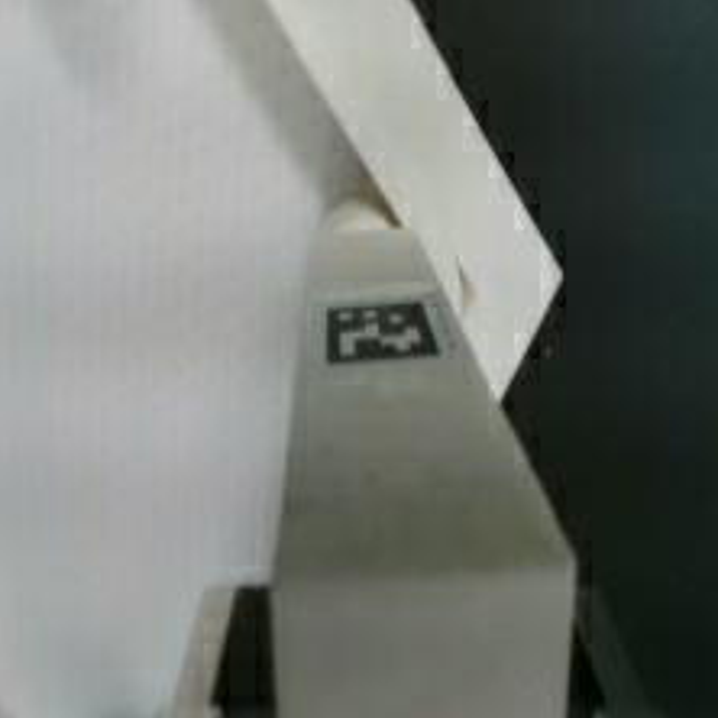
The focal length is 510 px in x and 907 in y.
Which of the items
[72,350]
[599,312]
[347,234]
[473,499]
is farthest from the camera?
[599,312]

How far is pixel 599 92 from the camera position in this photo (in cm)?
18.1

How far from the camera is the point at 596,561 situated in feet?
0.694

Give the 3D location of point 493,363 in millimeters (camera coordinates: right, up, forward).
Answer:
(43, -1, 163)

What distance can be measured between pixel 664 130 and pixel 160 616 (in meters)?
0.211

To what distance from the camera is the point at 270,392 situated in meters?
0.183

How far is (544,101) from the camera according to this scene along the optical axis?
180 mm

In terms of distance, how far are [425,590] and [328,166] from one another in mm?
125

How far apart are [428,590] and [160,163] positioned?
139 millimetres

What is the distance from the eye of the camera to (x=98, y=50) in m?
0.160

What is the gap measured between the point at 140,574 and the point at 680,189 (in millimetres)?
215

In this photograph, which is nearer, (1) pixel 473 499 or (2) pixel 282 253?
(1) pixel 473 499

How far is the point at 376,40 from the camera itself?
143 mm

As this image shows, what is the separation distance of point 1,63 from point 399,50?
4.82 inches

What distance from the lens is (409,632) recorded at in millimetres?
61

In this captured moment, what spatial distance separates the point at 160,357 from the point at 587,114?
0.517 ft

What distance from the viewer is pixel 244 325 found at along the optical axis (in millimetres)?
178

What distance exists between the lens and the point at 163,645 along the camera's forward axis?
194 mm

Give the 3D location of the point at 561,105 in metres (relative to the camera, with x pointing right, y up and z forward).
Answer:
(0.071, 0.051, 0.180)

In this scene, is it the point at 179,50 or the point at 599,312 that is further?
the point at 599,312

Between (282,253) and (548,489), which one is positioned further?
(548,489)

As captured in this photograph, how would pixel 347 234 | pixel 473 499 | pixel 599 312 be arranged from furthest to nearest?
pixel 599 312, pixel 347 234, pixel 473 499

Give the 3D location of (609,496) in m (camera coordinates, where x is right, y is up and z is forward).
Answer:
(0.102, -0.031, 0.208)
